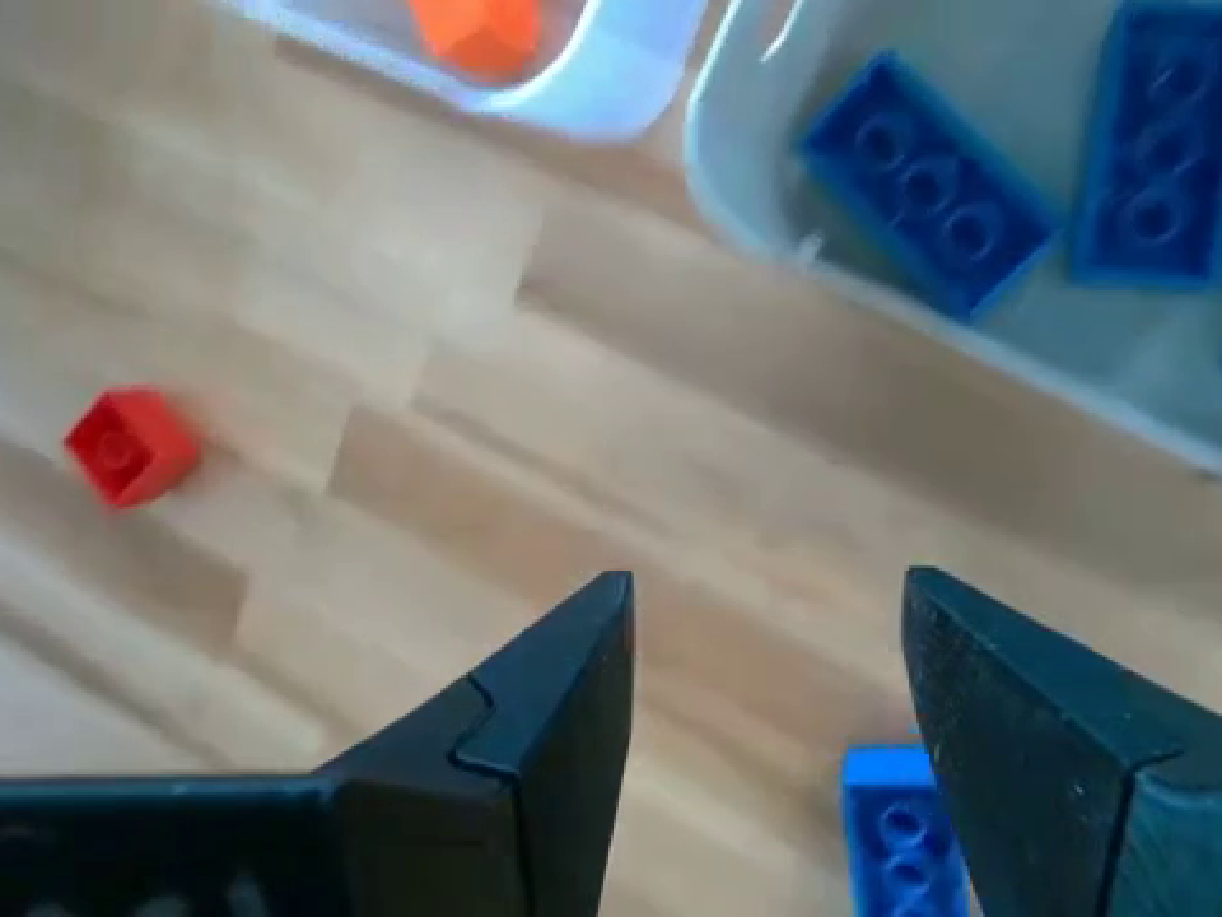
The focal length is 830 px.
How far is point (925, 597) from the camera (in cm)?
9.8
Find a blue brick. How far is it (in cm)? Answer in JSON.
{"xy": [1185, 52], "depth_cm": 19.3}
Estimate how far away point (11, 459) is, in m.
0.334
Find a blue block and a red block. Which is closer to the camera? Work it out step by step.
Blue block: pixel (915, 174), depth: about 21.1 cm
Red block: pixel (133, 444), depth: about 29.3 cm
Compare the depths: 21.1 < 29.3
Closer: blue block
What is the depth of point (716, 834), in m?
0.280
